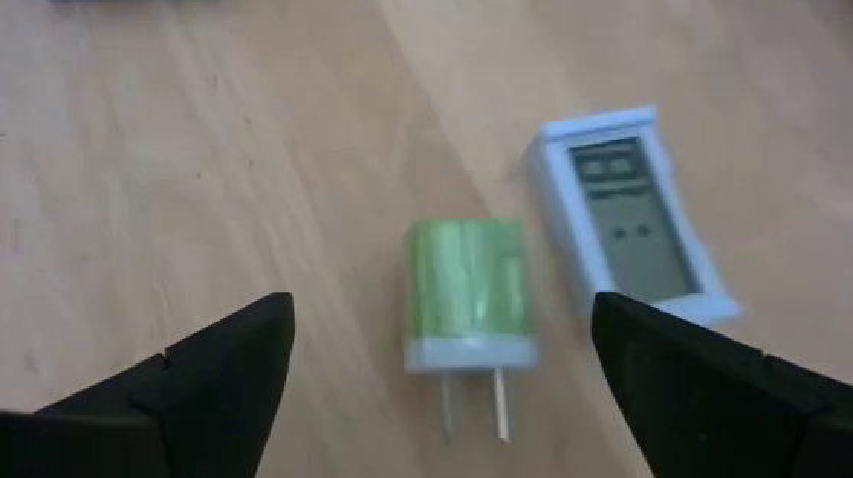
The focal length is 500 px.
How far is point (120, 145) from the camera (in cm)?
15.1
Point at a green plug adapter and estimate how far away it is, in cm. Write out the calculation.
Pixel: (468, 297)
Edge pixels: (408, 325), (532, 332)
Size in the image = sqrt((532 - 408)^2 + (332 - 325)^2) = 124 px
Actual size ≈ 2.8 cm
Distance from the camera = focal length * actual size / size in the image = 500 * 2.8 / 124 = 11.3 cm
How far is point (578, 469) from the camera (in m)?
0.12
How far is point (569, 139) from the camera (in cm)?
13.9
